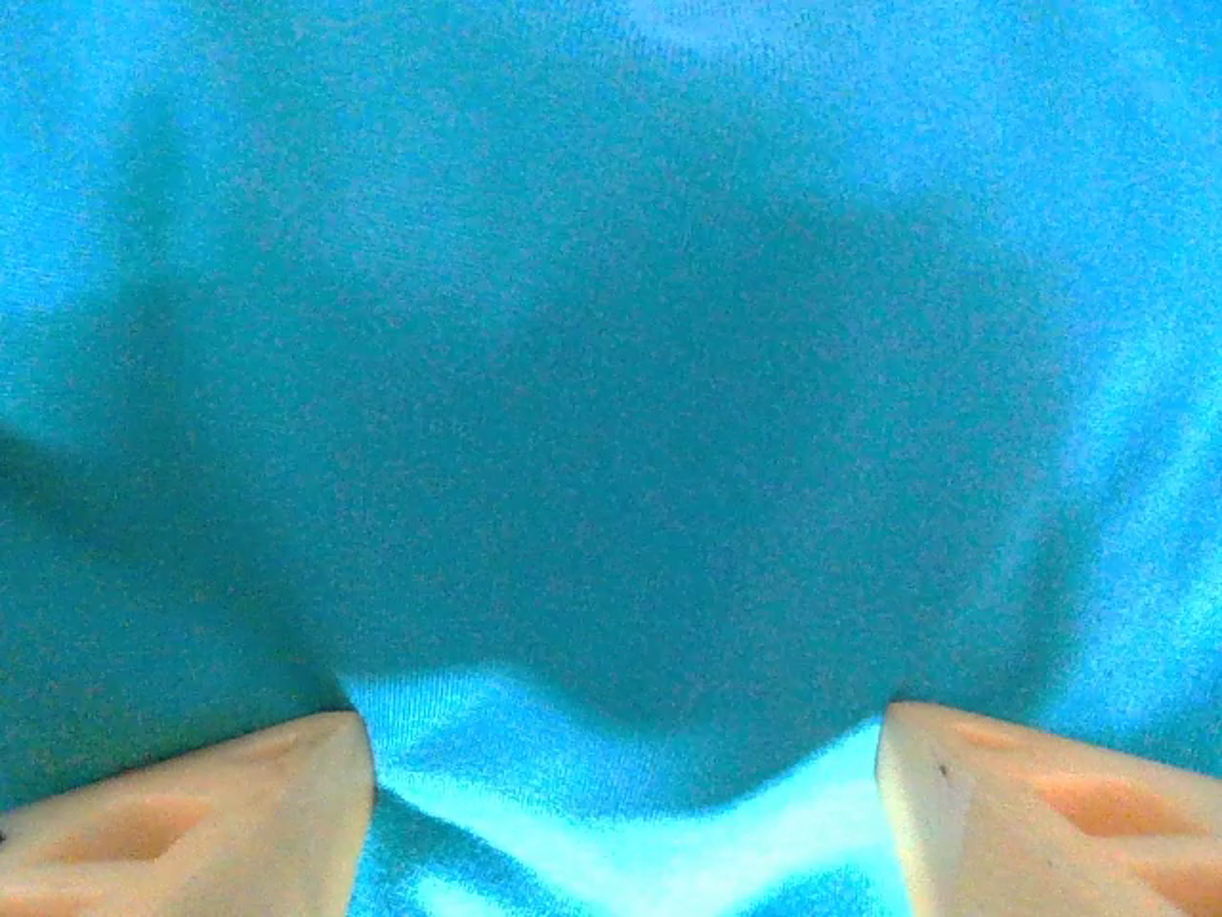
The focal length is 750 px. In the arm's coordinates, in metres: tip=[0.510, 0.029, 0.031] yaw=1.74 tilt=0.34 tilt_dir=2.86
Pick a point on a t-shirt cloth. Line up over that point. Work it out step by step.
T-shirt cloth: pixel (600, 392)
Going straight down, the gripper lands at: (626, 742)
Error right in the image ~ -0.003 m
Error up in the image ~ 0.043 m
Image right, in the arm's axes = (cos(yaw), sin(yaw)) = (cos(1.74), sin(1.74)) = (-0.168, 0.986)
Image up, in the arm's axes = (-sin(yaw), cos(yaw)) = (-0.986, -0.168)
Move = error right * image right + error up * image up = -0.003 * (-0.168, 0.986) + 0.043 * (-0.986, -0.168) = (-0.042, -0.010) m
New position = tip + move = (0.510, 0.029) + (-0.042, -0.010) = (0.468, 0.019) m
Length of the move = sqrt((-0.042)**2 + (-0.010)**2) = 0.043 m
Lined up to begin with (within 0.02 m)? 0.043 >= 0.02, so no
